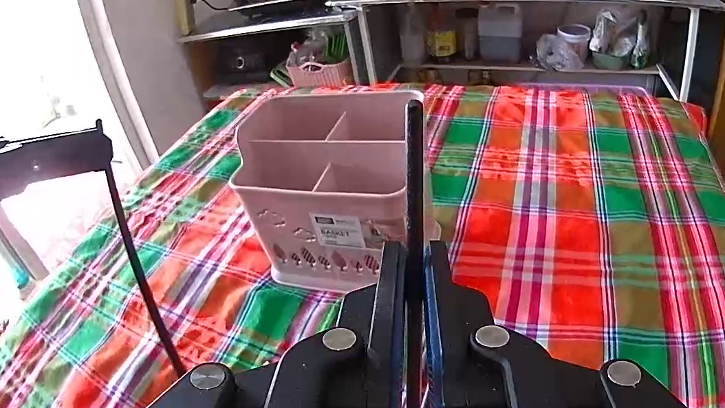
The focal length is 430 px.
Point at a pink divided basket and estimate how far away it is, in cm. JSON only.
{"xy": [333, 135], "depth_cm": 33.4}
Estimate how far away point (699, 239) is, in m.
0.319
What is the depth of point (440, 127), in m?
0.546
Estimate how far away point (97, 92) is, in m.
1.210
